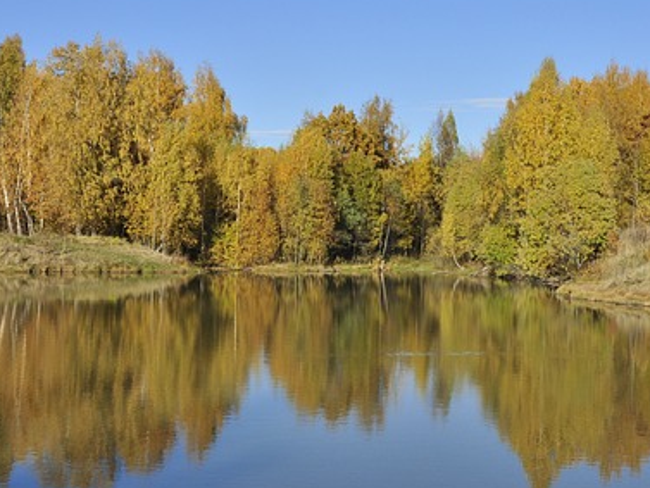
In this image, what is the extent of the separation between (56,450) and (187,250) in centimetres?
5633

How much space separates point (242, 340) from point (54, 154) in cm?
3424

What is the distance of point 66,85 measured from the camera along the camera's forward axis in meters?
64.1

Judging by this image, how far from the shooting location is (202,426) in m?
19.5

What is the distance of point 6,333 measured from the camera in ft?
104

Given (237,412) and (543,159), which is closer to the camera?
(237,412)

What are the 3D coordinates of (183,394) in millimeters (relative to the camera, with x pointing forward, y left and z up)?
(22797, 3297, -3512)

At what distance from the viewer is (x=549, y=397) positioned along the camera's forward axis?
74.6 feet

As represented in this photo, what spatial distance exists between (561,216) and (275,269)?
2547 centimetres

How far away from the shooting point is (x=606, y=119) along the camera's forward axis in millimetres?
63832

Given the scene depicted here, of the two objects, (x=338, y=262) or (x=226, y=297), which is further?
(x=338, y=262)

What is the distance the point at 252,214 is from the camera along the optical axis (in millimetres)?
70255

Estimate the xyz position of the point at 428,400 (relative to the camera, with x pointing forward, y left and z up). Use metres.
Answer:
(22.78, -2.48, -3.76)

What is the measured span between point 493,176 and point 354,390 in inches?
1662

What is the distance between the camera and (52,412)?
65.9 ft

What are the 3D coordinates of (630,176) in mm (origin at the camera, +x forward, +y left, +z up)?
(65027, -21402, 4695)

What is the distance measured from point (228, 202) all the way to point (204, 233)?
2998 mm

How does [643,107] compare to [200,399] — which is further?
[643,107]

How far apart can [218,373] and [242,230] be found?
150 ft

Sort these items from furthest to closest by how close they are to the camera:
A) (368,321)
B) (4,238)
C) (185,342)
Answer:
(4,238), (368,321), (185,342)

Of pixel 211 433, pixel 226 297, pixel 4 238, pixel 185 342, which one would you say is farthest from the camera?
pixel 4 238

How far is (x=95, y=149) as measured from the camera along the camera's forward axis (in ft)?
211

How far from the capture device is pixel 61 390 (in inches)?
885
